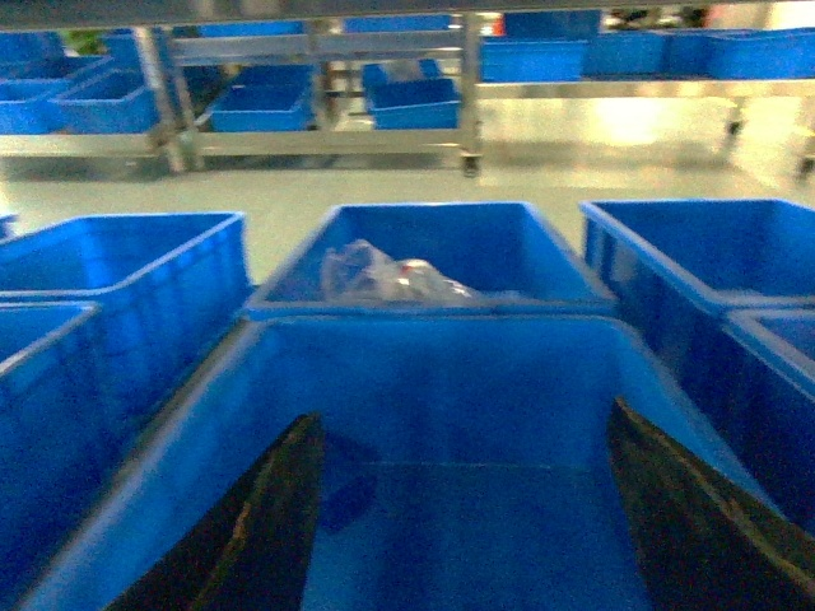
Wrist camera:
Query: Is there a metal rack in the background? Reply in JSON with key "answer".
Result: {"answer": "yes"}
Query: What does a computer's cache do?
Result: It keeps frequently used data close at hand so it can be accessed faster.
Query: Is the blue bin at pixel [433, 382] inside 6 inches of the manipulator's finger tips?
Result: No.
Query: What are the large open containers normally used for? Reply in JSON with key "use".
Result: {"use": "storing and carrying items"}
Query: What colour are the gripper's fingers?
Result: Mostly black
